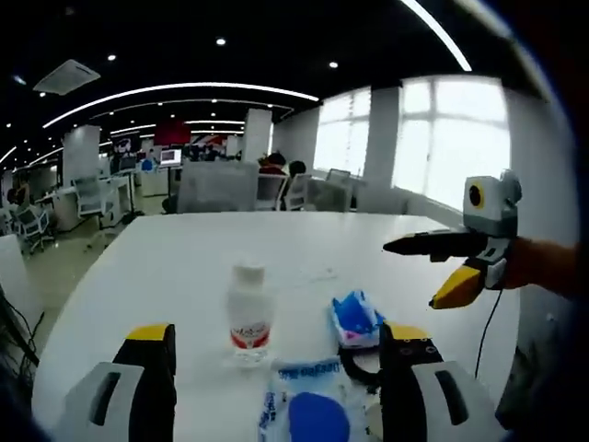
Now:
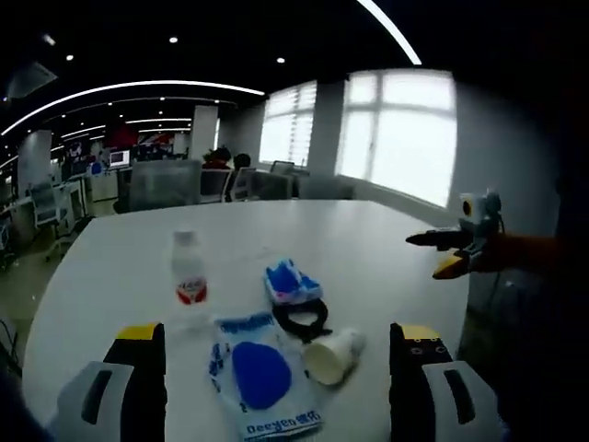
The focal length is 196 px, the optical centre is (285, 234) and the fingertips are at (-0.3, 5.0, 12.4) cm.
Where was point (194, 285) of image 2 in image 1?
[255, 332]
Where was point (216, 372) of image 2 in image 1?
[267, 425]
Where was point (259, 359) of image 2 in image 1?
[318, 413]
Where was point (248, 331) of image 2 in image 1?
[309, 379]
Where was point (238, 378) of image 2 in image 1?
[293, 435]
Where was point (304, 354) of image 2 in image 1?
[369, 410]
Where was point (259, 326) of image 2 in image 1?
[323, 373]
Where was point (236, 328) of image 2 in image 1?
[296, 374]
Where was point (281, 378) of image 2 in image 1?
[339, 435]
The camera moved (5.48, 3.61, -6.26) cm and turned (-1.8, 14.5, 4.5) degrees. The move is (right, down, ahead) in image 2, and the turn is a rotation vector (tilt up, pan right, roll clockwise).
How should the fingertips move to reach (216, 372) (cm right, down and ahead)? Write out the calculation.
In image 1: (267, 425)
Lens distortion: too large to triangulate
Depth ≈ 21.3 cm
Right of the camera ≈ -9.7 cm
Down from the camera ≈ 19.5 cm
From the fingertips = (right, down, depth) - fingertips = (-9.7, 19.5, 21.3) - (-0.3, 5.0, 12.4) = (-9.4, 14.5, 8.9) cm
Would the fingertips close on that exact spot? no
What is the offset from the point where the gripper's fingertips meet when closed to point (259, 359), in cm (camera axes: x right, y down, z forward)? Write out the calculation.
In image 1: (318, 413)
Lens distortion: too large to triangulate
Depth ≈ 24.3 cm
Right of the camera ≈ -3.9 cm
Down from the camera ≈ 18.3 cm
From the fingertips = (right, down, depth) - fingertips = (-3.9, 18.3, 24.3) - (-0.3, 5.0, 12.4) = (-3.6, 13.3, 11.9) cm
Would the fingertips close on that exact spot? no
